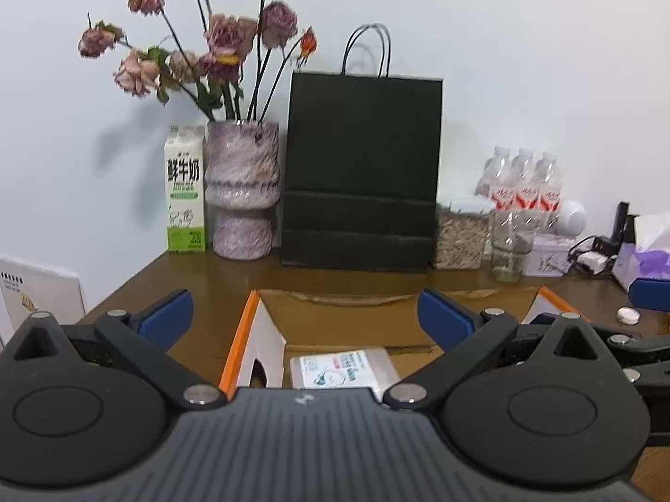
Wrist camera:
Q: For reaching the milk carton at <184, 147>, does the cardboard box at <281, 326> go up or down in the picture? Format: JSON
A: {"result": "up"}
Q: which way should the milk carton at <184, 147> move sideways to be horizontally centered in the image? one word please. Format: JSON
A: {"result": "right"}
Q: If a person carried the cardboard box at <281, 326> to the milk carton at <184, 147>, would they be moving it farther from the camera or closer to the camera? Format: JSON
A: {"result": "farther"}
